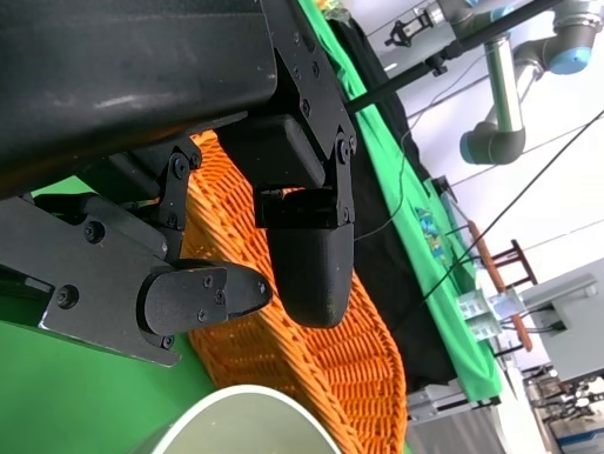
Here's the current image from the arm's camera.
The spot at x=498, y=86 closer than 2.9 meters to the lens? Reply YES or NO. YES
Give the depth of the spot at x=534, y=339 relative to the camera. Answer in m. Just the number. 1.7
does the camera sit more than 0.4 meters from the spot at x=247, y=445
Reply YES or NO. NO
